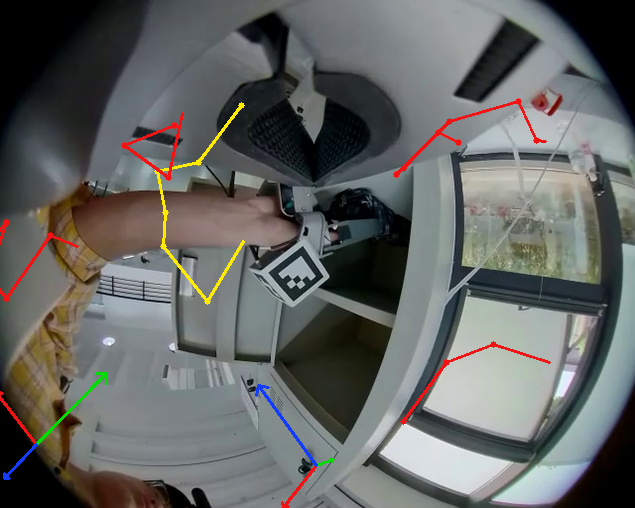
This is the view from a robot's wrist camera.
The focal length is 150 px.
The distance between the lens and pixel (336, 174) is nine centimetres.
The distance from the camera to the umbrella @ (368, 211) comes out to twenty-four centimetres.
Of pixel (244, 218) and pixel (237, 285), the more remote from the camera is pixel (237, 285).
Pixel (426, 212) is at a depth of thirteen centimetres.
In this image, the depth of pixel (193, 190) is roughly twenty-six centimetres.
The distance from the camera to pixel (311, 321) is forty-two centimetres.
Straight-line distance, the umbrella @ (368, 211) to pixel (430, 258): fourteen centimetres.
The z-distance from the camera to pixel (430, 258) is thirteen centimetres.
